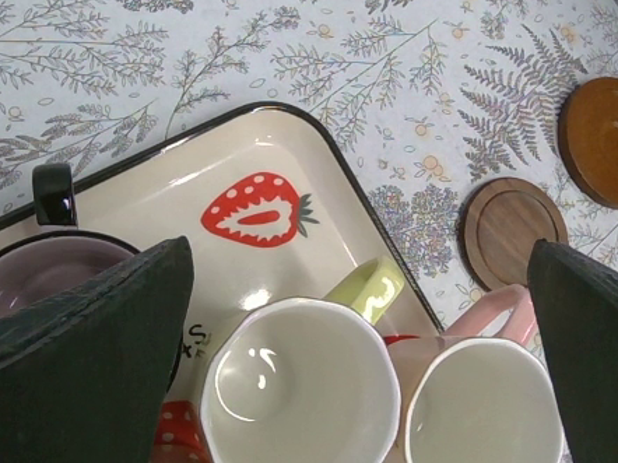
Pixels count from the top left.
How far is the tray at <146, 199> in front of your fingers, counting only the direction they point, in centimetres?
About 13 centimetres.
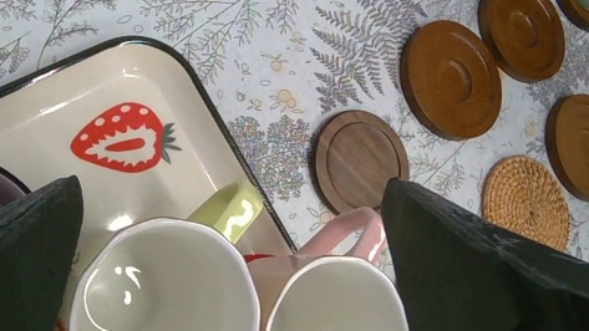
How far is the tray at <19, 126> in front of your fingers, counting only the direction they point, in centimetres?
About 13 centimetres.
